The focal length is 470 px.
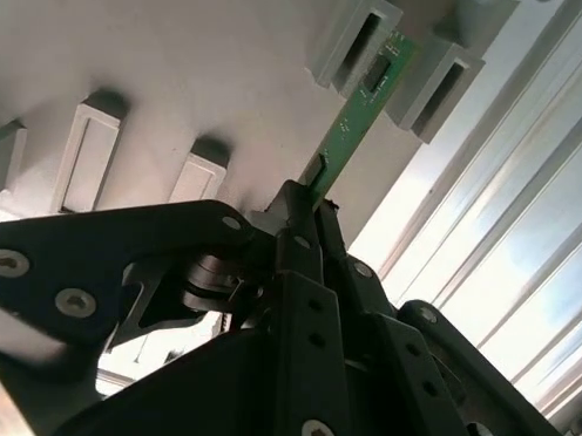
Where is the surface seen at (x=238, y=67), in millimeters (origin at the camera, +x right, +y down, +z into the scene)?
(-21, -61, 190)

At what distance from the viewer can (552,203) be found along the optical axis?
0.762 feet

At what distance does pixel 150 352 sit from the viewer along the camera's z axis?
275mm

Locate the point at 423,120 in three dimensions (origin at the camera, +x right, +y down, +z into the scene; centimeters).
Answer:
(5.1, -3.8, 18.3)

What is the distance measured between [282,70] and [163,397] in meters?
0.152

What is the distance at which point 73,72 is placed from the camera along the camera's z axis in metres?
0.188

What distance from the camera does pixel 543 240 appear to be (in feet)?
0.796

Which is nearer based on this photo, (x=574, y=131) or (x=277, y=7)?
(x=277, y=7)

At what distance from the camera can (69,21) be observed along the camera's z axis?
17.9cm

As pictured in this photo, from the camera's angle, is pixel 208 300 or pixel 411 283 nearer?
pixel 208 300

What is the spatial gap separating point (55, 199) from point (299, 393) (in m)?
0.174

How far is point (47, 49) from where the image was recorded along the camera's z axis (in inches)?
7.21

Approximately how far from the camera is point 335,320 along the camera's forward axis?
0.305ft

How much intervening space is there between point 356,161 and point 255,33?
2.73 inches

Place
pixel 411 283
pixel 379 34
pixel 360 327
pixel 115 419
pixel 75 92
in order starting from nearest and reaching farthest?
pixel 115 419
pixel 360 327
pixel 379 34
pixel 75 92
pixel 411 283

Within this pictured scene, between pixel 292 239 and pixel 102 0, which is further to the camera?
pixel 102 0

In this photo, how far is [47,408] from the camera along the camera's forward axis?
65mm

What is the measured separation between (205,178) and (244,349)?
12.8cm

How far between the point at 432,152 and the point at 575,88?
6.4 centimetres

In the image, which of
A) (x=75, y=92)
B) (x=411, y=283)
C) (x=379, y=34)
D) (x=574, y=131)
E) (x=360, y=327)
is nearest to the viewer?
(x=360, y=327)

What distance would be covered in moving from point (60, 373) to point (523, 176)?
0.218 metres

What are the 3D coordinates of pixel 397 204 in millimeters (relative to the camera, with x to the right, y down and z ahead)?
(52, -6, 230)

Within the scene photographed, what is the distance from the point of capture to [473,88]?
8.04 inches
